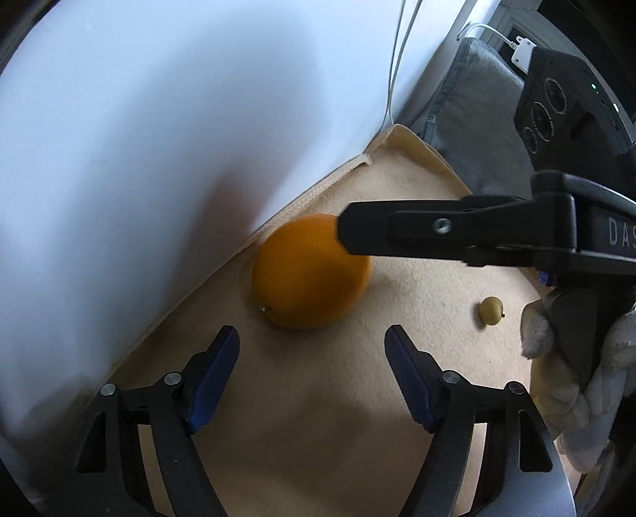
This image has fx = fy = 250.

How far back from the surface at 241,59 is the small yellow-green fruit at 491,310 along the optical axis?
Something like 5.6 in.
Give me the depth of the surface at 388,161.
10.7 in from the camera.
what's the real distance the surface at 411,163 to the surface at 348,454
Just about 12.4 in.
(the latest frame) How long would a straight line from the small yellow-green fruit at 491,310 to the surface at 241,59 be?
They're about 11.1 in apart.
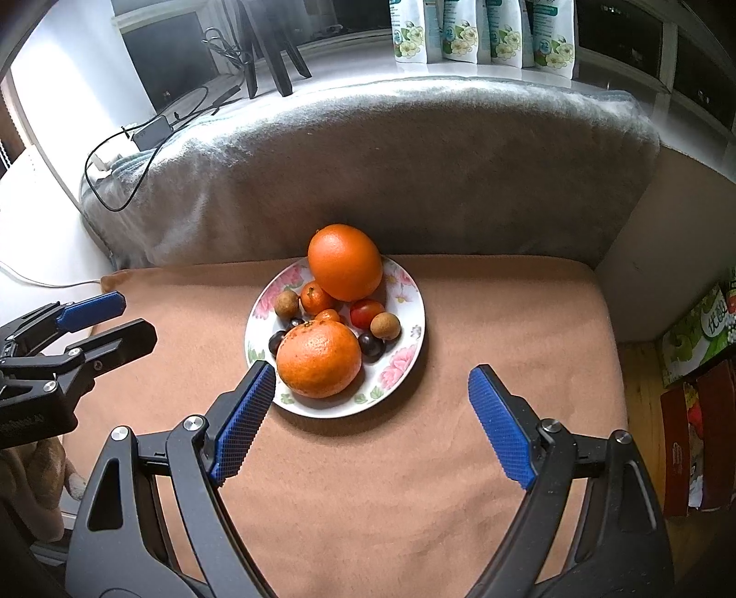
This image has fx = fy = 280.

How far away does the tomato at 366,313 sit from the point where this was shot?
Roughly 10.4 in.
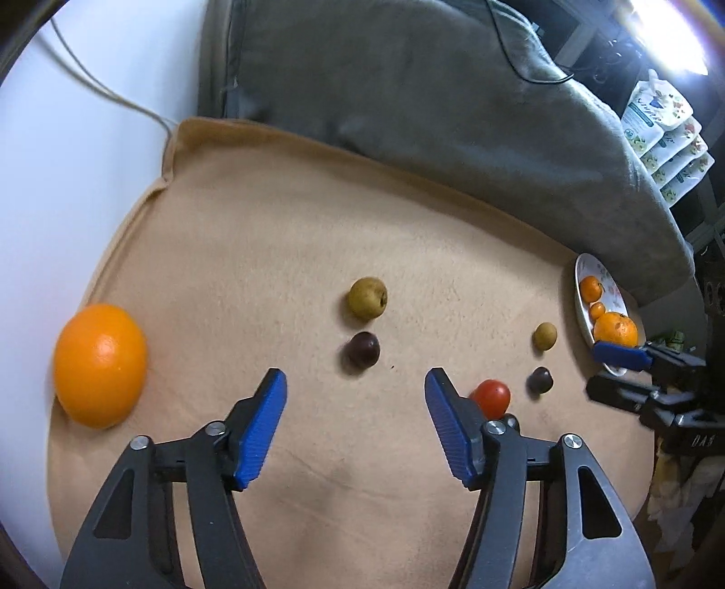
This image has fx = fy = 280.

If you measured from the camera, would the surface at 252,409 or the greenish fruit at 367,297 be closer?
The surface at 252,409 is the nearer one.
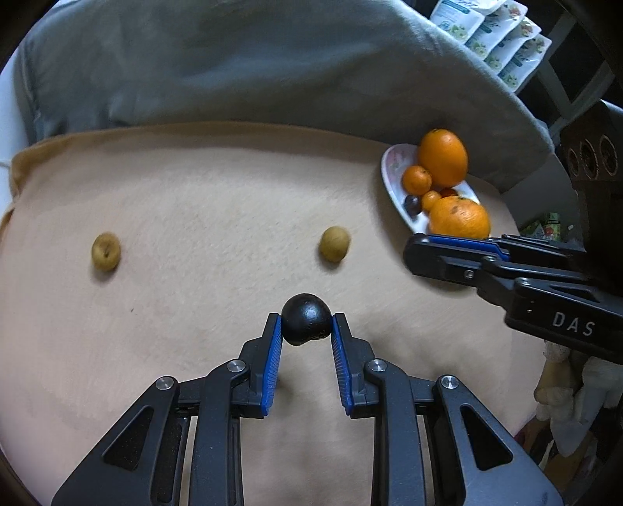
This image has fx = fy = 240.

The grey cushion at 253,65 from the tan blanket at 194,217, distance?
The distance is about 5.5 in.
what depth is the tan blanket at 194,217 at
I'd estimate 7.3 in.
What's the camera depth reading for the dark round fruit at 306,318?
Looks like 4.4 in.
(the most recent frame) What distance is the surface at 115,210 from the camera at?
Looks like 6.4 in.
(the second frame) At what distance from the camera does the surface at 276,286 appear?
I'd say 12.0 in.
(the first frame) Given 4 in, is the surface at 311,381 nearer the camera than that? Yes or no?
No.
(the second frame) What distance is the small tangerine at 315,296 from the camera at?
About 11.0 in.
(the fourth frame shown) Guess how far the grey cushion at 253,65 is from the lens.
Maybe 5.8 in.
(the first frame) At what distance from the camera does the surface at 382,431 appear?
I'd say 5.8 in.
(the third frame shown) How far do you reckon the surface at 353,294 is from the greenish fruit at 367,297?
Roughly 0.4 in in a straight line.
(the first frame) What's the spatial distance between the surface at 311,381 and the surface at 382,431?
It's about 2.8 in.
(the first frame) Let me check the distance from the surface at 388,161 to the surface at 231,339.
Close to 10.4 in.
